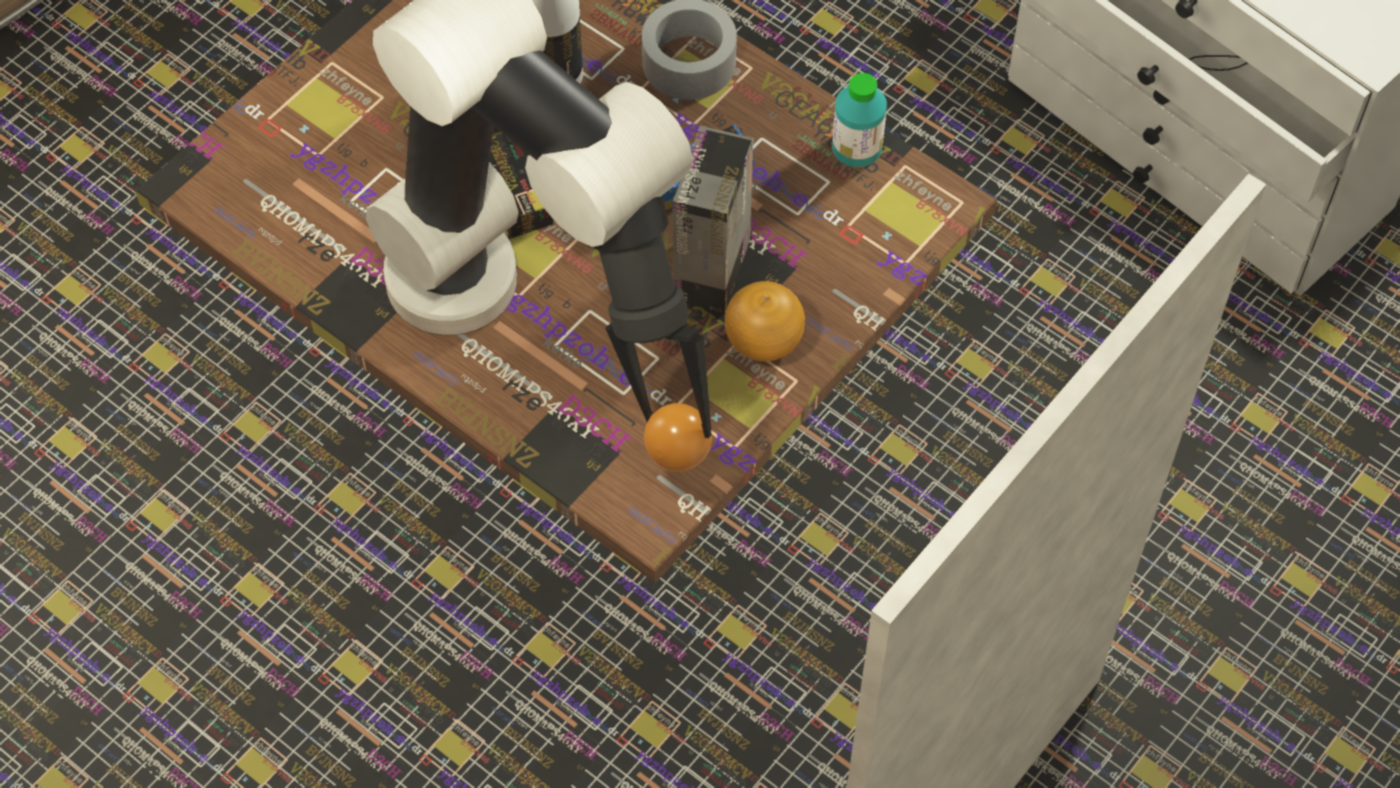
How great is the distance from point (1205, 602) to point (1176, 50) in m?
0.80

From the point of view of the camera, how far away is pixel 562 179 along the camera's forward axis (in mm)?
2285

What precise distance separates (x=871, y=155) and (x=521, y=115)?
60.1cm

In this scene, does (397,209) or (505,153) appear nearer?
(397,209)

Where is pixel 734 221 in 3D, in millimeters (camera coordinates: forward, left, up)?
(2558, -35, 177)

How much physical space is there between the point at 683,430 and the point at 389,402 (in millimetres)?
1279

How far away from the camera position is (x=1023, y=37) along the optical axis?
3.83 meters

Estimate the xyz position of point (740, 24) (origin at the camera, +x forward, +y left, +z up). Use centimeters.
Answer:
(400.4, -6.5, 59.4)

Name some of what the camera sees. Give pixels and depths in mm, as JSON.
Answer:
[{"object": "box", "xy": [713, 218], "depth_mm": 2509}]

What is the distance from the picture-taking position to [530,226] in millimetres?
2697

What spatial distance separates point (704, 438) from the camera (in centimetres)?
244.7

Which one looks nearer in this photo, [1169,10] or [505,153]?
[505,153]

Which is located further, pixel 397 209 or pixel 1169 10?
pixel 1169 10

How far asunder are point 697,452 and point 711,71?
52.7cm

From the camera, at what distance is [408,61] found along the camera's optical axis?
221.6 cm

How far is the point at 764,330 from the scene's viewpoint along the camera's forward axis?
8.408 feet

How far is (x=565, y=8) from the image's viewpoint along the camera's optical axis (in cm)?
269.5

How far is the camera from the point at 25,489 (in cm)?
356.1
